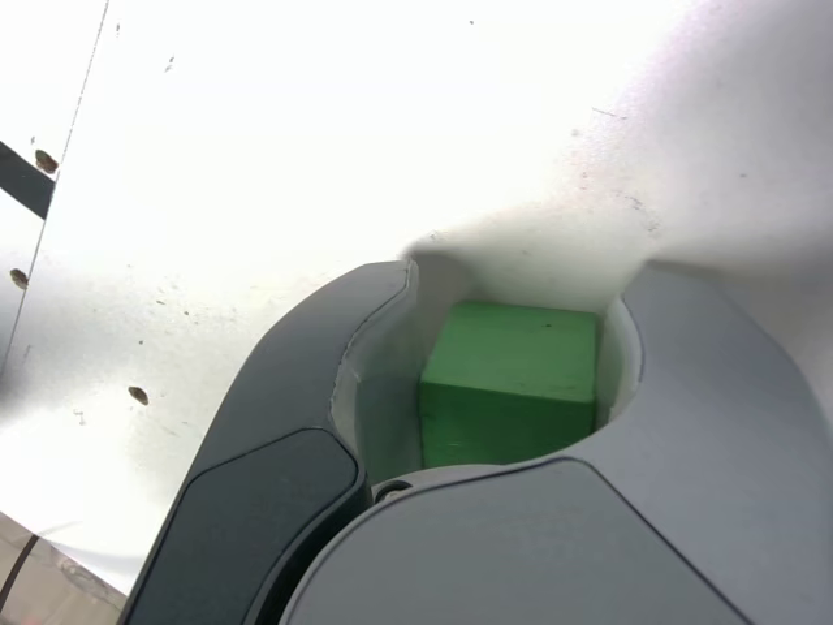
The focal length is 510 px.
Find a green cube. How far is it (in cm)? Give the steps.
Location: (508, 384)
Edges: (421, 384), (594, 384)
Size in the image = 594 - 421 = 173 px
Real size ≈ 3.8 cm
Distance = focal length × real size / size in the image = 510 × 3.8 / 173 = 11.2 cm
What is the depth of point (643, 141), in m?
0.115
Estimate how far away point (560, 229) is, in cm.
13.2
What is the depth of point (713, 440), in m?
0.063
